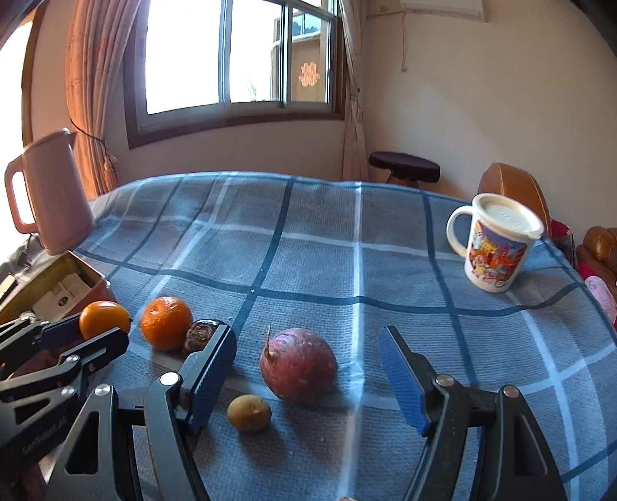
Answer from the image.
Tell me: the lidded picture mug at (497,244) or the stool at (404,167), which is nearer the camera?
Going with the lidded picture mug.
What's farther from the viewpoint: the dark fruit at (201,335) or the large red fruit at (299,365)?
The more distant is the dark fruit.
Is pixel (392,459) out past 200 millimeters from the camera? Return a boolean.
False
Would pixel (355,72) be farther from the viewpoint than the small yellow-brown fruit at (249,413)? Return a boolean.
True
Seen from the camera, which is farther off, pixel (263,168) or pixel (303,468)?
Pixel (263,168) is the more distant one.
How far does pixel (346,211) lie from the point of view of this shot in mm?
The depth is 338 millimeters.
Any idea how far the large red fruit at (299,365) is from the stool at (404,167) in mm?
~1875 millimeters
